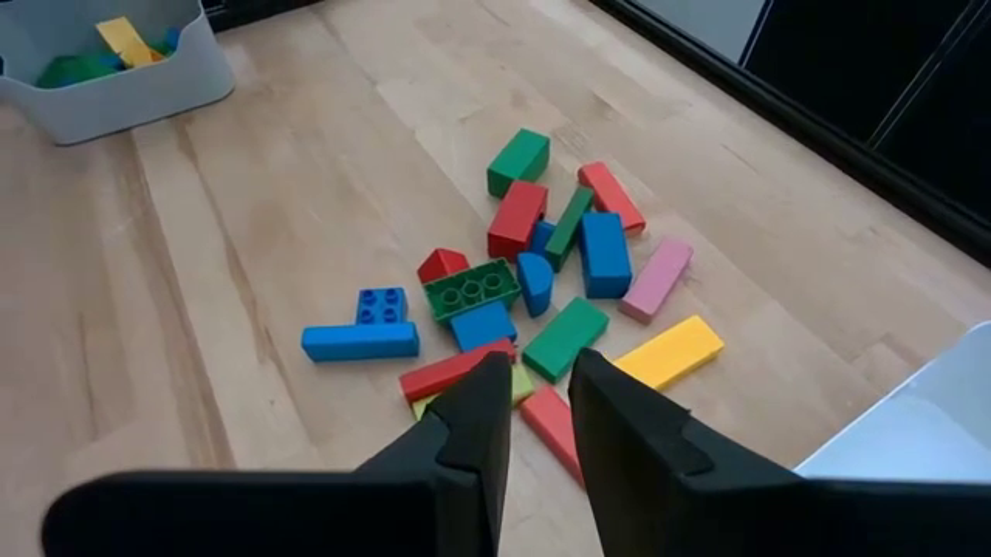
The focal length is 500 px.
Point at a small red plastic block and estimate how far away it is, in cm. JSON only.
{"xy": [524, 201], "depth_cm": 39.5}
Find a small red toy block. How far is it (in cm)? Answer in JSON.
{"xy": [445, 262], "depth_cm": 37.6}
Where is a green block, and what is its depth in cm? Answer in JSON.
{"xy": [576, 327], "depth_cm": 34.8}
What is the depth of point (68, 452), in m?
0.319
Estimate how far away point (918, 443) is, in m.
0.307
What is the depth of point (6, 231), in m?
0.430
